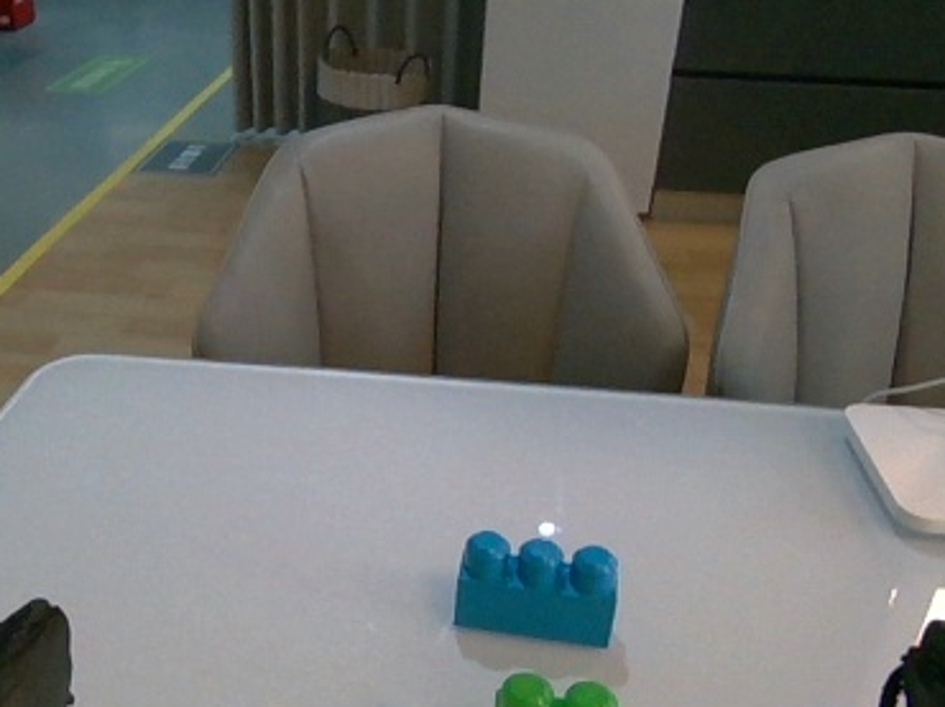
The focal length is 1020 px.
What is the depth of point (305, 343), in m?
1.01
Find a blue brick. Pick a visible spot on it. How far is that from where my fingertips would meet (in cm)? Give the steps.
Where the fingertips would meet: at (477, 645), depth ≈ 10.2 cm
Blue brick: at (540, 595), depth ≈ 59.7 cm
Ahead = object depth − fingertip depth = 59.7 − 10.2 = 49.5 cm
Right of the fingertips ≈ 8.0 cm
Down from the fingertips ≈ 7.5 cm
Straight-line distance = √(ahead² + right² + down²) = √(49.5² + 8.0² + 7.5²) = 50.7 cm
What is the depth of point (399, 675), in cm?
59.5
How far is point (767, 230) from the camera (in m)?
0.96
